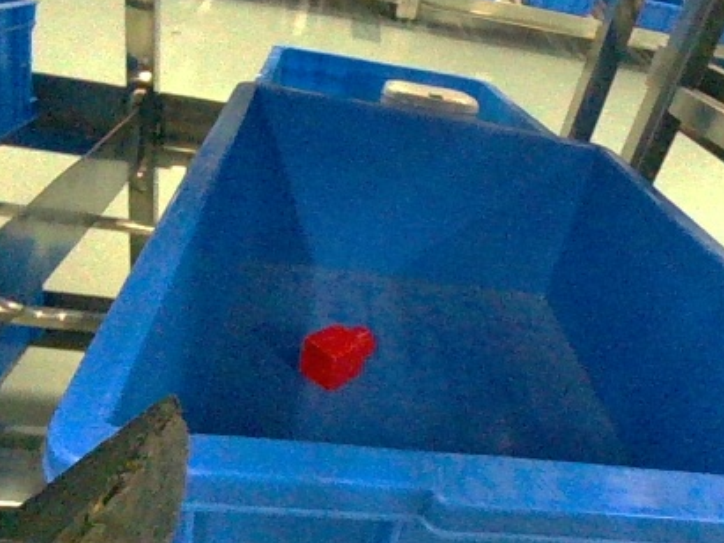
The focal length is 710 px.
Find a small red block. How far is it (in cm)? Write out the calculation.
Location: (333, 351)
Endpoints: (316, 381), (350, 328)
Apparent size = sqrt((350 - 316)**2 + (381 - 328)**2) = 63 px
Real size ~ 4.8 cm
Distance = focal length * real size / apparent size = 710 * 4.8 / 63 = 54.1 cm
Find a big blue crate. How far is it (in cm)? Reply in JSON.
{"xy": [534, 489], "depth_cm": 22.6}
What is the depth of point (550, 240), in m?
0.714
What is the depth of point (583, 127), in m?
1.071
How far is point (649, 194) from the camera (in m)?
0.576
